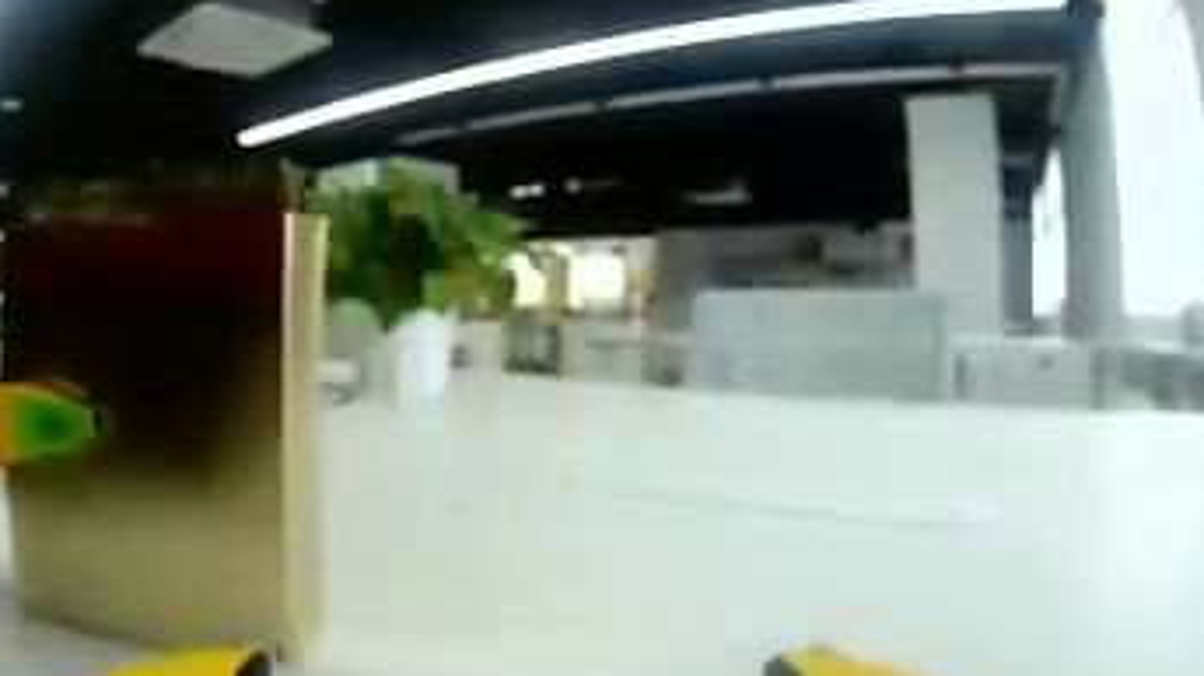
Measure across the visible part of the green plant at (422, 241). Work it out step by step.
Physical span ≈ 18.5 cm
Edges: (412, 173), (433, 311)
Apparent span = √((433 − 412)² + (311 − 173)²) = 140 px
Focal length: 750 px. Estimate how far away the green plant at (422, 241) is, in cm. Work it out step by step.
Distance = focal length × physical span ÷ apparent span = 750 × 18.5 ÷ 140 = 99.1 cm
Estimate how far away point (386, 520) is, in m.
0.422
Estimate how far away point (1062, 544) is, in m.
0.308
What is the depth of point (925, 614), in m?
0.256
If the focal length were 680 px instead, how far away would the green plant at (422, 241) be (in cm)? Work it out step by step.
Distance = focal length × physical span ÷ apparent span = 680 × 18.5 ÷ 140 = 89.9 cm
